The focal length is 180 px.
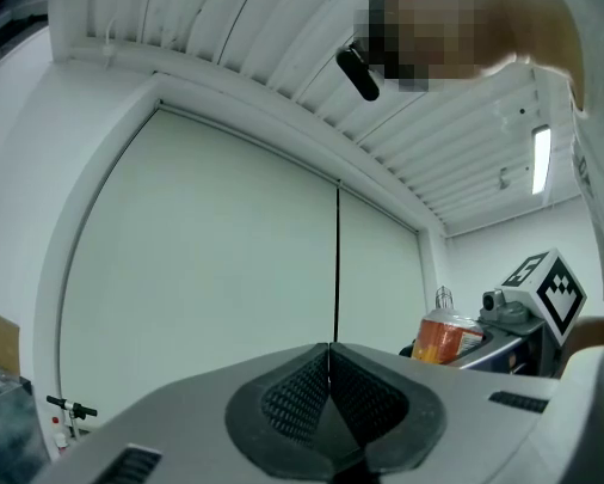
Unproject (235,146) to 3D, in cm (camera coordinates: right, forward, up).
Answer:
(-52.4, 132.1, 74.0)

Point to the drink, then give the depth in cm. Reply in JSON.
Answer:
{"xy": [444, 338], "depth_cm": 11.6}

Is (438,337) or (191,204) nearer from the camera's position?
(438,337)

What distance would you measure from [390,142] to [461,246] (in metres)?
2.587

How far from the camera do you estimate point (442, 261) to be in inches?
98.05

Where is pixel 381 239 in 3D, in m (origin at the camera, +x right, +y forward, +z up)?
(0.918, 1.966, 0.039)

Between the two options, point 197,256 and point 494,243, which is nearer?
point 197,256

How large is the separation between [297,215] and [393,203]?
53.24 inches

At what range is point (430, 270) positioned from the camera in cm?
227.1

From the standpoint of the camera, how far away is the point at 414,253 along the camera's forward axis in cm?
236.5

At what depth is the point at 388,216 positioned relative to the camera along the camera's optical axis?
2207mm

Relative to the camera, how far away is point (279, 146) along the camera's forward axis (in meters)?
1.499

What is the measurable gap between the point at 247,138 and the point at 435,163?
6.637 feet

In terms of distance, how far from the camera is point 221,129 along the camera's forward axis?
1.281 metres

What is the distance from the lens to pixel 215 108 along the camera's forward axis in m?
1.167

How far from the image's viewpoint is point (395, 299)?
1.807m

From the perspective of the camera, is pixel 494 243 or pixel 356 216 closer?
pixel 356 216

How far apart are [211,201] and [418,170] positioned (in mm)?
2224
